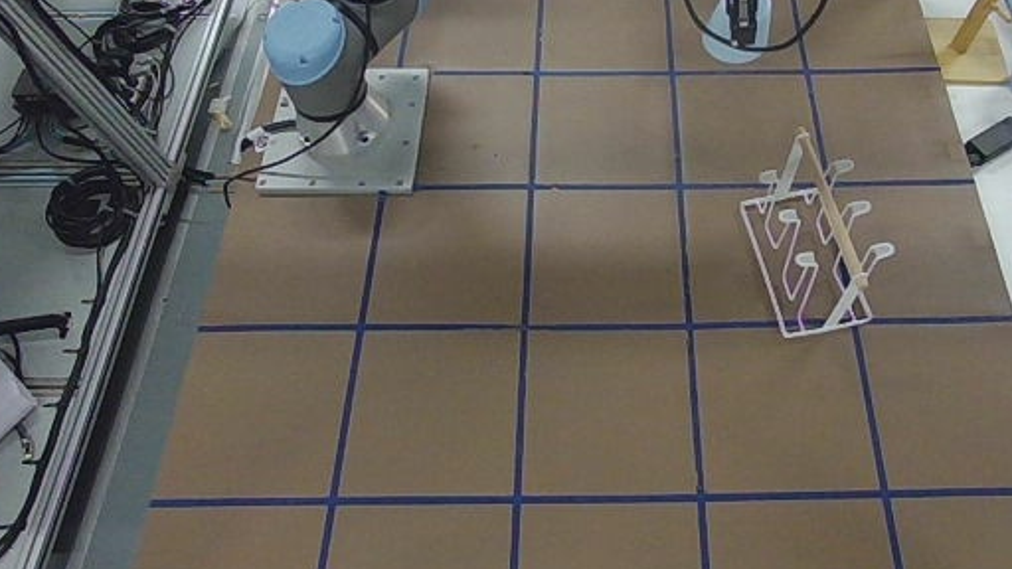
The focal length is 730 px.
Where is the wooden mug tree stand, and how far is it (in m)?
(969, 46), 1.394 m
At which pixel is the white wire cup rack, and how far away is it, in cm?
(801, 232), 113.9 cm
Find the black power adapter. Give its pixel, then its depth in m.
(979, 147), 1.280 m
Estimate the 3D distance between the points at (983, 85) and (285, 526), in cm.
136.7
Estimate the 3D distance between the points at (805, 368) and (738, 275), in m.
0.167
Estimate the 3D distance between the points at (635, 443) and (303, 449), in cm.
44.5
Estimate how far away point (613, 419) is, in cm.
99.8
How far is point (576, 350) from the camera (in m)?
1.047
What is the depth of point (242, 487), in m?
0.953
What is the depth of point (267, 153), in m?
1.205
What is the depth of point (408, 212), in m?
1.161
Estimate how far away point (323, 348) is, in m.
1.049
